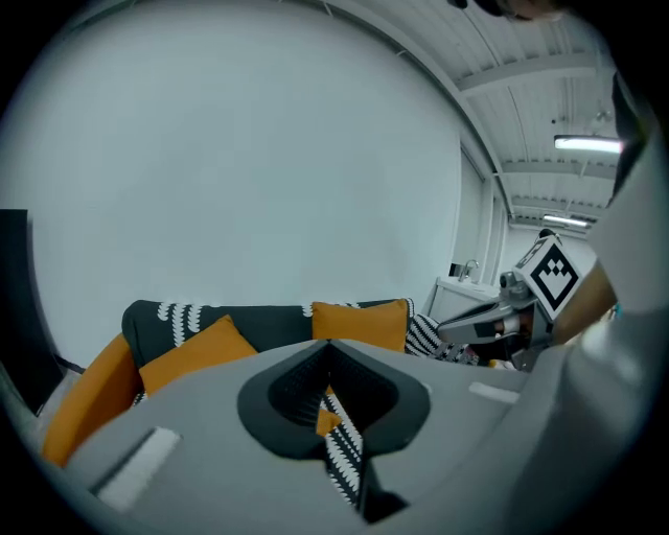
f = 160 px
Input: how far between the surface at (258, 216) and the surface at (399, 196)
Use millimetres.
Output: Roughly 802 mm.
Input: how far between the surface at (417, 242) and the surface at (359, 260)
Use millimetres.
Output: Roughly 529 mm.
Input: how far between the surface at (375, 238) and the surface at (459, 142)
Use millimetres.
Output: Roughly 1757 mm.
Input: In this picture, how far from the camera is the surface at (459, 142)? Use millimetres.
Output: Maybe 1207 mm.
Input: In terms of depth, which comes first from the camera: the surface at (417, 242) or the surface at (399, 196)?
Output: The surface at (399, 196) is in front.
